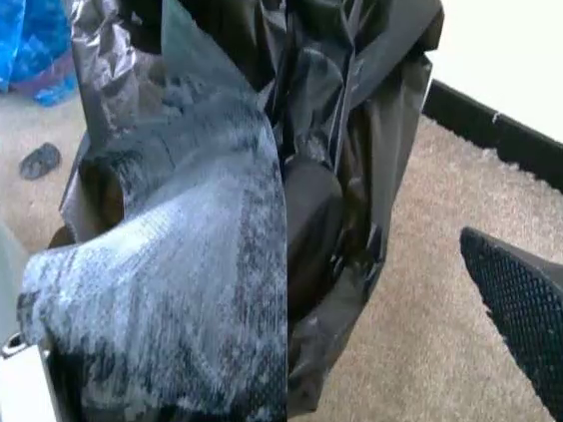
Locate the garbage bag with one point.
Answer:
(313,207)

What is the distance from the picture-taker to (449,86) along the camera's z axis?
1.797 ft

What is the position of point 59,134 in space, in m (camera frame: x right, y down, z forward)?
(-0.412, -0.107, 0.591)

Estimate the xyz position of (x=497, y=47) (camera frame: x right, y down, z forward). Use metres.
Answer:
(0.314, -0.178, 0.476)

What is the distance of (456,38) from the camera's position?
510 mm

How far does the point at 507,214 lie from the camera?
0.465 m

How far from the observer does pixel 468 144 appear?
544 millimetres

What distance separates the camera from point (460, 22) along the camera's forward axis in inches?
19.60

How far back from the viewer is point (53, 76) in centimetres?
63.8

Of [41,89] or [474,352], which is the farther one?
[41,89]

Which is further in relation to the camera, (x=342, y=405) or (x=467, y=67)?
(x=467, y=67)

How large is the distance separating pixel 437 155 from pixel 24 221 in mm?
653

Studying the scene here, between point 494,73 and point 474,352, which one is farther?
point 494,73

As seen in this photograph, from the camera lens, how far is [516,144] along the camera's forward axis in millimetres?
502

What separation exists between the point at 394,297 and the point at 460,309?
0.077 metres

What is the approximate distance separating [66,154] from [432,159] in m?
0.625

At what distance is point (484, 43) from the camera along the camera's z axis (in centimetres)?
48.7
